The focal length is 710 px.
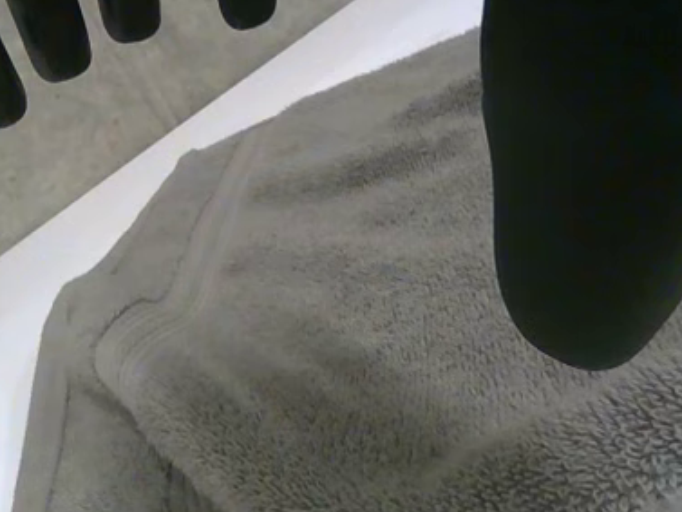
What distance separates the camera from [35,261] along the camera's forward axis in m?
0.565

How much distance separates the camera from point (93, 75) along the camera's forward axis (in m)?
0.629

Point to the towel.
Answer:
(393, 397)

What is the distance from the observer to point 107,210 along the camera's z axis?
580mm

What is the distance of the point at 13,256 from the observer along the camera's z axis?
0.601 metres

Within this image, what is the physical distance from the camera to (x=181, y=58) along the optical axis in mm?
672

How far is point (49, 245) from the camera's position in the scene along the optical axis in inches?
22.86

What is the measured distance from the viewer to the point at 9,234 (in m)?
0.616
